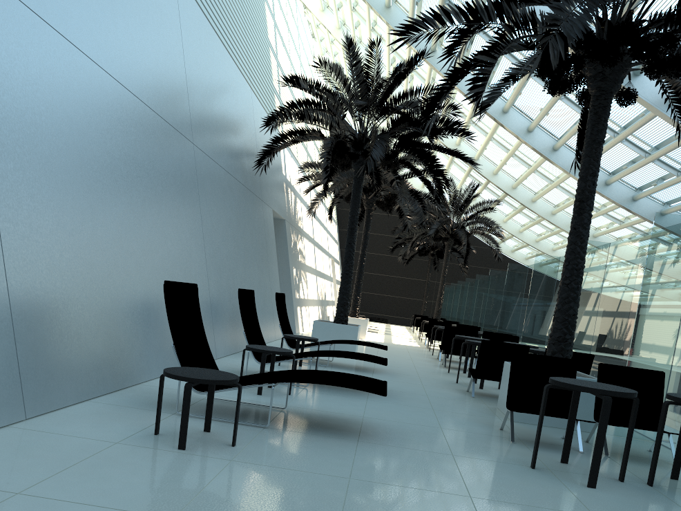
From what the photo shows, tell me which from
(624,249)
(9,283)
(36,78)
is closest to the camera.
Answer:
(9,283)

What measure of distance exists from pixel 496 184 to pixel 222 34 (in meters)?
15.6

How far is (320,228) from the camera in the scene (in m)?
27.4

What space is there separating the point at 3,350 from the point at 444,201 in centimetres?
2306

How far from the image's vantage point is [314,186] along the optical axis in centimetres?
2024

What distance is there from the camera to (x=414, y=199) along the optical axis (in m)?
19.0

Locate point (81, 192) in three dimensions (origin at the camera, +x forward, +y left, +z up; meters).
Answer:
(5.79, 2.40, 0.57)

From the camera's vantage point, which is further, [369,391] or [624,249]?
[624,249]

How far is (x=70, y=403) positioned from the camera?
4.96 meters

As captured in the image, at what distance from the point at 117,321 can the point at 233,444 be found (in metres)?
2.40

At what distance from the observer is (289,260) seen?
1766 cm

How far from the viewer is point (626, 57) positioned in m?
7.67

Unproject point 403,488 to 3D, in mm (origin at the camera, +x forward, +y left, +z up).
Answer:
(3817, -423, -1538)

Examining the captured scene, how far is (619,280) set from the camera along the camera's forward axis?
361 inches

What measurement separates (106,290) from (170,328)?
1.16 metres

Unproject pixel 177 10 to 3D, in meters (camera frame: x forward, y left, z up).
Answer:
(9.67, 2.40, 3.53)

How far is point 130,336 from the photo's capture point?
6341 mm

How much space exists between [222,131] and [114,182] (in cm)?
524

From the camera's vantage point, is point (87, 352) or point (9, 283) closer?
point (9, 283)

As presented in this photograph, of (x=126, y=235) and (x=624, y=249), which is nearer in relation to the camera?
(x=126, y=235)

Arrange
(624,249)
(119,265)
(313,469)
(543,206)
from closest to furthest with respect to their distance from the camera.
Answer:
(313,469) → (119,265) → (624,249) → (543,206)

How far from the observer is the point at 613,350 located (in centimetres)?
882

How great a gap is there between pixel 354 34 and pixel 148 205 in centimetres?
1970
